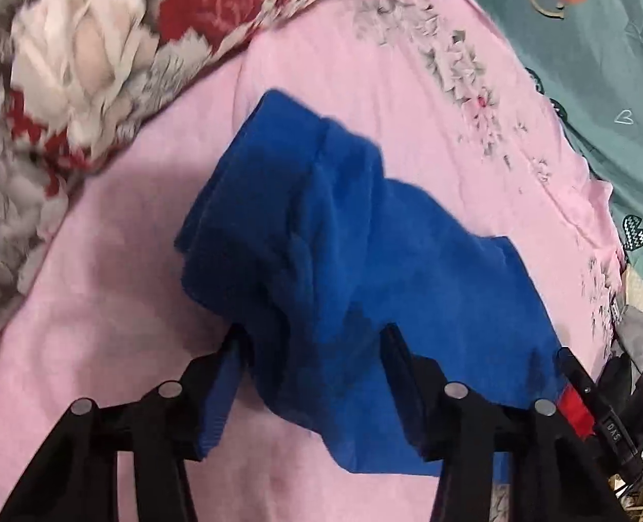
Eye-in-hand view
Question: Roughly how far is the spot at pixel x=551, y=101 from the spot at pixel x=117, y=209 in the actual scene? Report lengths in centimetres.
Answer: Approx. 68.7cm

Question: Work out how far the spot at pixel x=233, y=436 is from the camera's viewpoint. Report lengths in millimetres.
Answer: Approx. 129mm

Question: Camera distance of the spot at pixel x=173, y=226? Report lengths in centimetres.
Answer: Approx. 14.2cm

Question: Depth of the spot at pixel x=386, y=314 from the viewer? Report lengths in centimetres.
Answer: Approx. 15.6cm

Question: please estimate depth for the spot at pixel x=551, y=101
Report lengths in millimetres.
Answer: Approx. 434mm

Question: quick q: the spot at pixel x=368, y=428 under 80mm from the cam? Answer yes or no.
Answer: No

